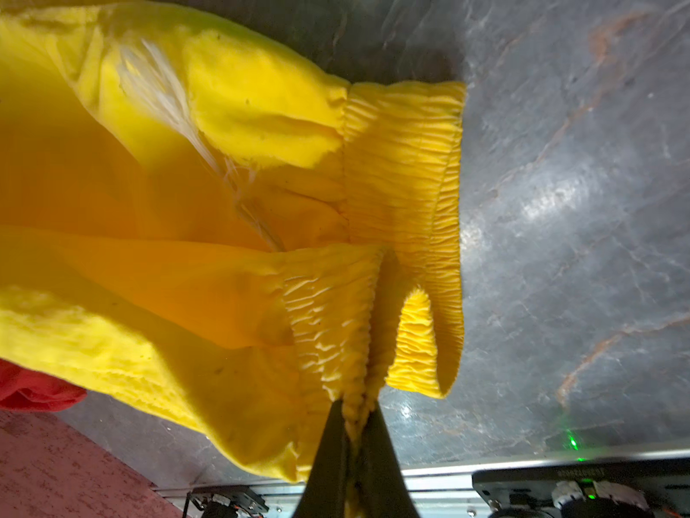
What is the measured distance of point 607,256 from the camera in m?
0.156

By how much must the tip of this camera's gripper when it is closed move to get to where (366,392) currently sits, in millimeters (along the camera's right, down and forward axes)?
(6, -11, -8)

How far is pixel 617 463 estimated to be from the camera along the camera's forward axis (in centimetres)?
24.0

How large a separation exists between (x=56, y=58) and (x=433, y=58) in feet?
0.659

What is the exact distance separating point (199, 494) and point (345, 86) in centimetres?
77.0

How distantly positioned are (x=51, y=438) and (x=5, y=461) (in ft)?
0.213

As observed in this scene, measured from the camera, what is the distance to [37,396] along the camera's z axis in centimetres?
45.1

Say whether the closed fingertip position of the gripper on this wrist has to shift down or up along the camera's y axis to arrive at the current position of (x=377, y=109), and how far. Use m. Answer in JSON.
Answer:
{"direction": "up", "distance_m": 0.111}

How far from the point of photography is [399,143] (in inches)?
5.23

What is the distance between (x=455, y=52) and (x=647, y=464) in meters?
0.326

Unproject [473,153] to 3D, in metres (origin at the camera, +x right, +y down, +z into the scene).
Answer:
(0.066, -0.051, 0.148)

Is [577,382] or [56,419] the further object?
[56,419]

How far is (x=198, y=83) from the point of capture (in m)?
0.135

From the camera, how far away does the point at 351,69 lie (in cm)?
14.3

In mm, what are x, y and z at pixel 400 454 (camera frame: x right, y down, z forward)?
(61, 200, 323)

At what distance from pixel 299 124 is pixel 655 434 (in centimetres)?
31.7

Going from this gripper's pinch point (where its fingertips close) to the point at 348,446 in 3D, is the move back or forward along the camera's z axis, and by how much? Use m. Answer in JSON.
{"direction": "back", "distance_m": 0.020}

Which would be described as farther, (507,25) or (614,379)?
(614,379)

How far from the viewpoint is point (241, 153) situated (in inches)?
5.94

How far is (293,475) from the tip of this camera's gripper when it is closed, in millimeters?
53

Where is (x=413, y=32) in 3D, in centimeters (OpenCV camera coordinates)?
(3.1, -9.6, 12.9)

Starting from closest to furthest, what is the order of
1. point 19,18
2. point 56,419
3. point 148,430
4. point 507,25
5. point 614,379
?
point 507,25 < point 19,18 < point 614,379 < point 148,430 < point 56,419

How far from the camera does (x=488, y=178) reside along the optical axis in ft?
0.499

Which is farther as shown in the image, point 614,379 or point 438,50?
point 614,379

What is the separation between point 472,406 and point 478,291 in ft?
0.388

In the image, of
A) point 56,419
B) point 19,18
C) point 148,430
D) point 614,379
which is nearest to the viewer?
point 19,18

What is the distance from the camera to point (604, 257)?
0.157 metres
